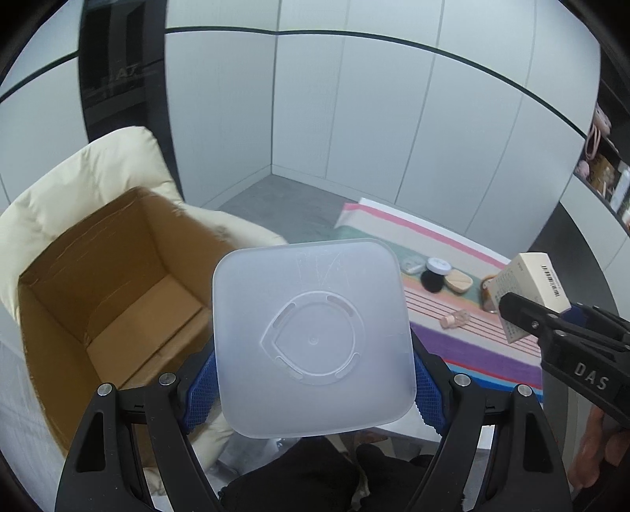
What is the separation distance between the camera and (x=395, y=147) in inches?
44.51

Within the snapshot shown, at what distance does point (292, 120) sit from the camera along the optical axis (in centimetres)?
129.6

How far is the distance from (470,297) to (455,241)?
0.19 m

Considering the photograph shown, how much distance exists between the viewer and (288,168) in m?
1.56

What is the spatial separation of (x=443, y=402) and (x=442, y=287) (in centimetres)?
44.8

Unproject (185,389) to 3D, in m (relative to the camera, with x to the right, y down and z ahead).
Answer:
(-0.044, 0.042, 0.067)

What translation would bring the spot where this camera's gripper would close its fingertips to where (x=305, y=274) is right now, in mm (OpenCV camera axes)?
(-3, -31, -33)

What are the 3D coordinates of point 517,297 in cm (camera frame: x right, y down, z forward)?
(13.3, 2.0, 11.5)

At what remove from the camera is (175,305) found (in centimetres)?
40.2

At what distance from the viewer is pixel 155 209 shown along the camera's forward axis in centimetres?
30.2

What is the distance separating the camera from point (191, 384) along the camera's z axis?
7.0cm

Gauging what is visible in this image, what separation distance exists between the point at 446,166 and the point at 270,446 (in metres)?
1.42

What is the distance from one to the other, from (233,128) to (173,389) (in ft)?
4.49

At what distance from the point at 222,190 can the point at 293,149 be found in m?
0.53

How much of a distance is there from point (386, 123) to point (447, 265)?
959mm

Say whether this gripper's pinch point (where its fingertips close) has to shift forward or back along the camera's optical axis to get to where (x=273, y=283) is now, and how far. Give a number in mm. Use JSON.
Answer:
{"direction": "back", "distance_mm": 35}

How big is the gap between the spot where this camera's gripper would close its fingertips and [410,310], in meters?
0.33

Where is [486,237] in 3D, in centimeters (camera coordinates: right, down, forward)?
(102.0, -16.7, 115.0)

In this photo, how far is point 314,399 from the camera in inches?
3.30

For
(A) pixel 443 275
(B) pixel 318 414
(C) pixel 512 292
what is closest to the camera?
(B) pixel 318 414

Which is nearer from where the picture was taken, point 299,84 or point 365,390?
point 365,390

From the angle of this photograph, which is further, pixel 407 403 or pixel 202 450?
pixel 202 450

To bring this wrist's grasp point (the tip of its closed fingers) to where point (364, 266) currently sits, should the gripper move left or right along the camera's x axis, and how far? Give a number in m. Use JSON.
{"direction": "right", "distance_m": 0.022}

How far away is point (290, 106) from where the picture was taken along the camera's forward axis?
123.6 cm

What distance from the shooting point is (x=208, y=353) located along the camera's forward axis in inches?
3.45

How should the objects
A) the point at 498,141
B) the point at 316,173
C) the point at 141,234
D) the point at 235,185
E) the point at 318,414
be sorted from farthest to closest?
the point at 316,173 → the point at 235,185 → the point at 498,141 → the point at 141,234 → the point at 318,414

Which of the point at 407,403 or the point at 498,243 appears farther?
the point at 498,243
